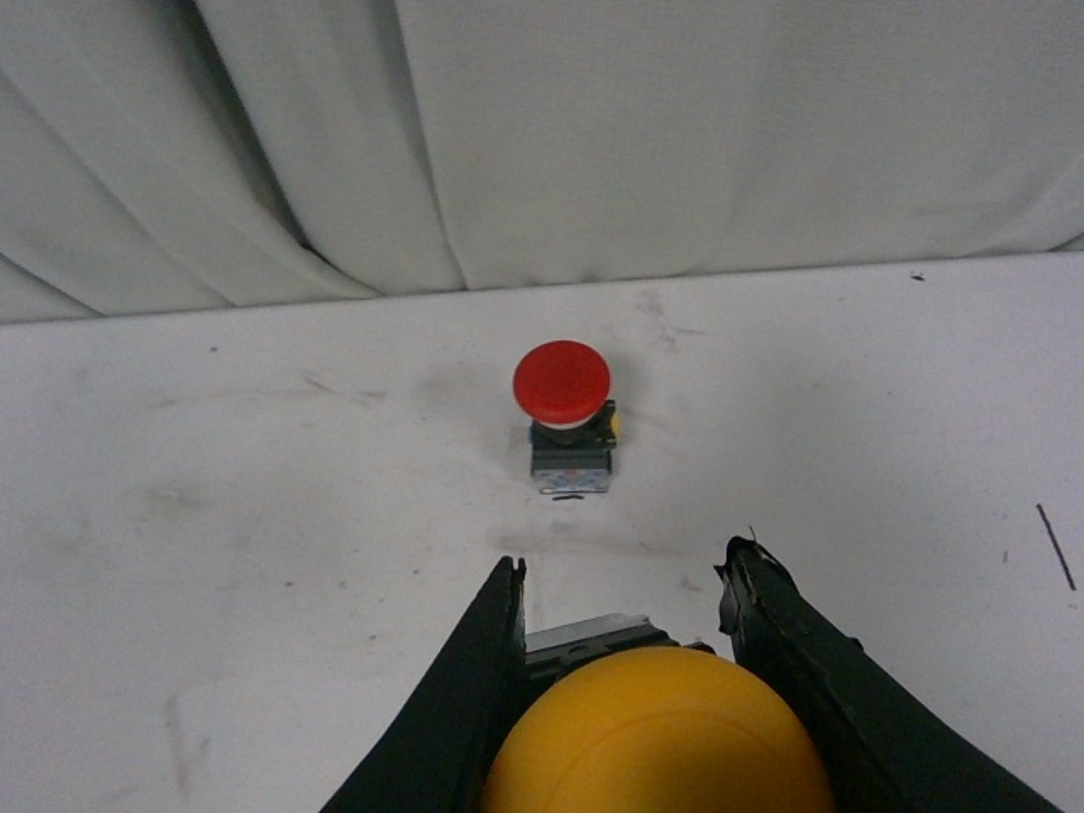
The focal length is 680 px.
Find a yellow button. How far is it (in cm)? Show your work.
Pixel: (659, 741)
Edge pixels: (512, 730), (803, 730)
Apparent size = 803 - 512 = 291 px
Real size: about 3.1 cm
Depth = focal length * real size / apparent size = 680 * 3.1 / 291 = 7.2 cm
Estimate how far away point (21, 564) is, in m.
0.33
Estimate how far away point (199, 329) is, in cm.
39.8
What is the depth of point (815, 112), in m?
0.27
